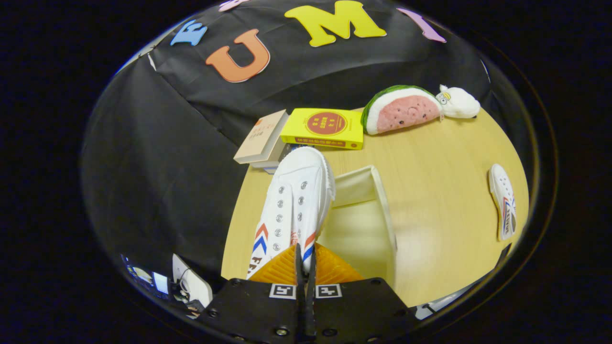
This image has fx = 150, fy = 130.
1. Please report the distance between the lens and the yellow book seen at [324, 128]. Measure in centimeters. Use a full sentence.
The range from the camera to the yellow book seen at [324, 128] is 48.4 cm.
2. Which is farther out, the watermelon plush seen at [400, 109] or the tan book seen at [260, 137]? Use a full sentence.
Of the pair the watermelon plush seen at [400, 109] and the tan book seen at [260, 137], the one farther out is the tan book.
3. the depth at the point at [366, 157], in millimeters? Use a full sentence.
The range from the camera to the point at [366, 157] is 442 mm.
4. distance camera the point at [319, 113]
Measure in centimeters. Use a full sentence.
The z-distance from the camera to the point at [319, 113] is 52.8 cm.
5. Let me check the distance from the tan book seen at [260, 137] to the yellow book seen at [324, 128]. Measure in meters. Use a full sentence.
The real-world distance between the tan book seen at [260, 137] and the yellow book seen at [324, 128] is approximately 0.236 m.
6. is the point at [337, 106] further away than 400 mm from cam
yes
